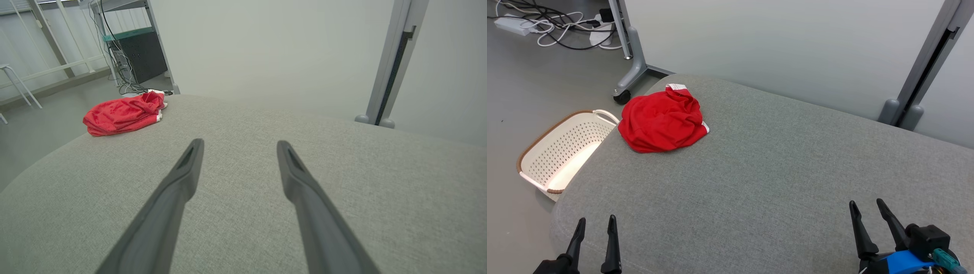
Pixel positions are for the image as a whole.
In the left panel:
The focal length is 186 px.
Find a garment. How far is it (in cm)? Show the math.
Position in the image: (123, 112)
Edge pixels: (124, 97), (135, 130)
Apparent size = √((135 − 124)² + (130 − 97)²) = 35 px
Actual size ≈ 8.1 cm
Depth = focal length × actual size ÷ apparent size = 186 × 8.1 ÷ 35 = 43.0 cm
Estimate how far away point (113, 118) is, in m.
0.39
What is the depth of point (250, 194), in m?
0.23
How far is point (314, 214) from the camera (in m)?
0.06
